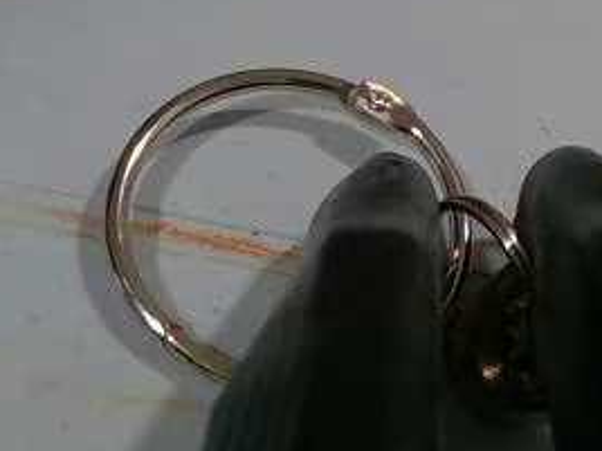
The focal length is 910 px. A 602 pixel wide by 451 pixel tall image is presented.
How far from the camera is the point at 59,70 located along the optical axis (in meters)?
0.12

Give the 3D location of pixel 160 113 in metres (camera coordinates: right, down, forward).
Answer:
(-0.018, -0.015, 0.122)

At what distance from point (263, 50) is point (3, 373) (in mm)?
54

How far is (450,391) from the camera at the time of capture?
0.331ft

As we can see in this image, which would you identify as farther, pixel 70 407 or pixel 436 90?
pixel 436 90

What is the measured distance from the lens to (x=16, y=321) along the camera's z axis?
0.11 m

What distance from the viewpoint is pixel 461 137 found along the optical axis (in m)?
0.12

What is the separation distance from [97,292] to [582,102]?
6.9cm

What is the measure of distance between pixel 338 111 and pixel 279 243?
0.084ft

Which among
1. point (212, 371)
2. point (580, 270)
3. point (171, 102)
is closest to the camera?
point (580, 270)

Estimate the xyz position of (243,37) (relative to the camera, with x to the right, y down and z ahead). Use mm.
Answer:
(-8, -27, 128)

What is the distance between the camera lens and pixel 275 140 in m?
0.12

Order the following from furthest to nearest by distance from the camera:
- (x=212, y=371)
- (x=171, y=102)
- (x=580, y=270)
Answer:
(x=171, y=102), (x=212, y=371), (x=580, y=270)

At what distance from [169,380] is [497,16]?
0.07 metres

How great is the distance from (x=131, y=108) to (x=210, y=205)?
0.02m

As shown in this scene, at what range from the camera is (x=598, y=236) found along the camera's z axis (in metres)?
0.07

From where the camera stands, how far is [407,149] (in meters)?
0.13

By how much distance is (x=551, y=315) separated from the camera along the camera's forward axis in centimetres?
7.9

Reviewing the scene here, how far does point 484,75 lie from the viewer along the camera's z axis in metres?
0.13

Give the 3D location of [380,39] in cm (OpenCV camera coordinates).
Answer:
(1.1, -2.7, 12.9)

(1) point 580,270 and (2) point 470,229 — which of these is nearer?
(1) point 580,270

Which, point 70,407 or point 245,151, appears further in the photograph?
point 245,151
